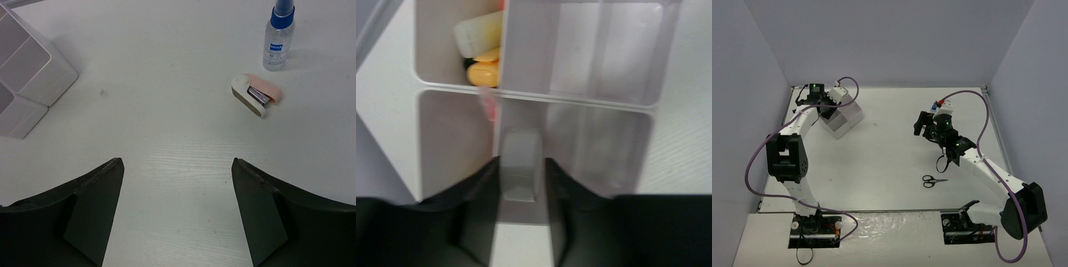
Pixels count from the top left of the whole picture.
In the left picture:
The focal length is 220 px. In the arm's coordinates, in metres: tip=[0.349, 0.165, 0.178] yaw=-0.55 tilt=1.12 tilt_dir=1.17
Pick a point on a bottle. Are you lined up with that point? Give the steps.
Bottle: at (276, 47)
Going straight down, the gripper lands at: (215, 176)
Error right in the image ≈ 0.090 m
Error up in the image ≈ 0.149 m
Image right, in the arm's axes = (cos(yaw), sin(yaw)) = (cos(-0.55), sin(-0.55)) = (0.853, -0.523)
Image up, in the arm's axes = (-sin(yaw), cos(yaw)) = (0.523, 0.853)
Move = error right × image right + error up × image up = 0.090 × (0.853, -0.523) + 0.149 × (0.523, 0.853) = (0.155, 0.080) m
Goal = tip + move = (0.349, 0.165) + (0.155, 0.080) = (0.504, 0.245) m
Length of the move = √(0.155² + 0.080²) = 0.174 m
Lined up (within 0.02 m)? 0.174 ≥ 0.02, so no
